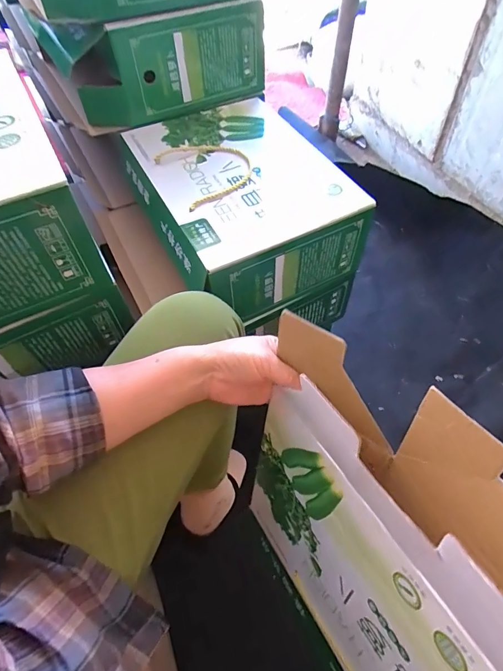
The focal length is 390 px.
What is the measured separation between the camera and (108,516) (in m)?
0.380

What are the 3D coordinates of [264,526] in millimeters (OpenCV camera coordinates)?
(19, 270, 565)

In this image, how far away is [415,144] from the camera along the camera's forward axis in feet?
3.805

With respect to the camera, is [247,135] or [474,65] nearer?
[247,135]

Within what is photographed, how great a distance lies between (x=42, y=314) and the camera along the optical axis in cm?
45.0

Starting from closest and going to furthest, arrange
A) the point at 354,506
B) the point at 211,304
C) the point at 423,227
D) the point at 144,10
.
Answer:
the point at 354,506, the point at 211,304, the point at 144,10, the point at 423,227

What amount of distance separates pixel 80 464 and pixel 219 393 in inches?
5.42

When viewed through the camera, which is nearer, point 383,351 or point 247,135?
point 247,135

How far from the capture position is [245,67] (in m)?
0.697

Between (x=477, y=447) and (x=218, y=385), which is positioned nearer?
(x=477, y=447)

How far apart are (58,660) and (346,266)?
566 millimetres

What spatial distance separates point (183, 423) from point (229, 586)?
16.92 inches

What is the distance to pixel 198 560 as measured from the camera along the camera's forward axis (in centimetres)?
68.1

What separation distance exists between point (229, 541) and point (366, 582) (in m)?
0.377

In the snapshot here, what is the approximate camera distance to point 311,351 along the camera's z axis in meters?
0.337

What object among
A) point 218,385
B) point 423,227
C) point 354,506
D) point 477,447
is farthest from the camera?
point 423,227

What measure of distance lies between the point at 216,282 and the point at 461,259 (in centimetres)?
75.1

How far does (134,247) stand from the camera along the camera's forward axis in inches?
32.13

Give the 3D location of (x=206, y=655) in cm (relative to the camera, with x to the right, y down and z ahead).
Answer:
(-6.9, 49.4, 62.2)

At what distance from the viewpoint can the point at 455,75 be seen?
93.2cm

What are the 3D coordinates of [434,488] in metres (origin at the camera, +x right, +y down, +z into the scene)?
(0.154, 0.129, 0.331)

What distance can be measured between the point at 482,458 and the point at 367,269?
2.694 ft

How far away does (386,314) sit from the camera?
95.9cm
